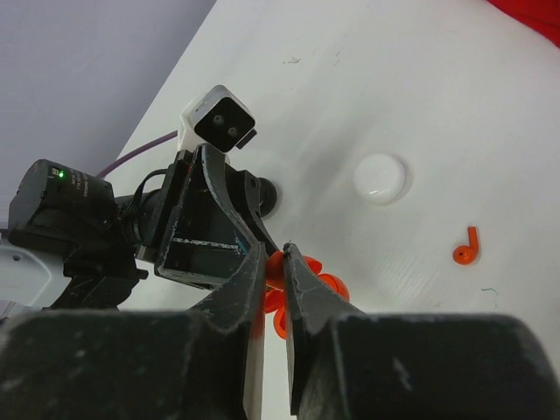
For this image, determine the depth of the spot at (325, 114).
A. 25 cm
B. 39 cm
Answer:
B. 39 cm
For this image, determine the depth of the spot at (284, 118).
A. 43 cm
B. 165 cm
C. 84 cm
Answer:
A. 43 cm
For this image, determine the depth of the spot at (46, 164).
A. 13 cm
B. 25 cm
Answer:
B. 25 cm
For this image, determine the depth of the spot at (157, 69).
A. 25 cm
B. 65 cm
C. 41 cm
D. 104 cm
Answer:
B. 65 cm
For this image, determine the depth of the spot at (401, 106).
A. 57 cm
B. 94 cm
C. 34 cm
Answer:
C. 34 cm
For this image, determine the depth of the spot at (444, 103).
A. 32 cm
B. 216 cm
C. 60 cm
D. 114 cm
Answer:
A. 32 cm
Quick one: depth of the spot at (375, 202)?
A. 59 cm
B. 32 cm
C. 109 cm
D. 202 cm
Answer:
B. 32 cm
How far apart, point to point, are the spot at (444, 103) and the spot at (375, 202)?
A. 20 cm
B. 11 cm
Answer:
B. 11 cm
